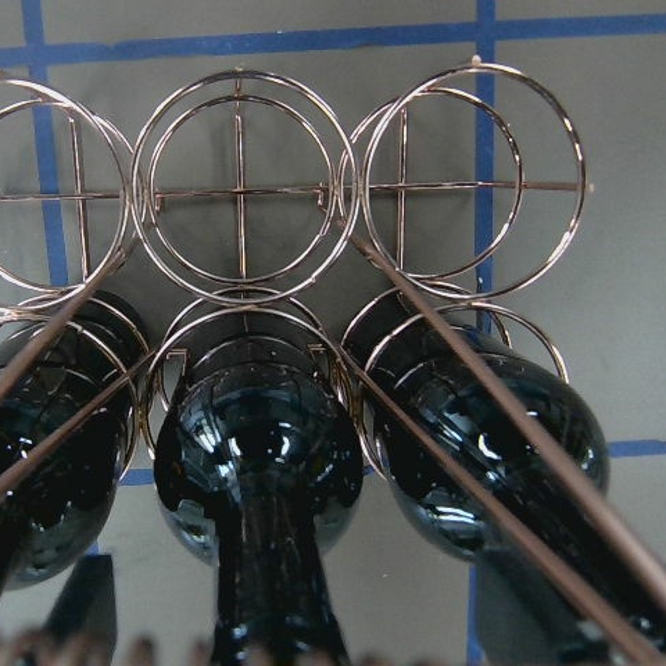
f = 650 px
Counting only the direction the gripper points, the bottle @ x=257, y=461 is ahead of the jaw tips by 32 millimetres.
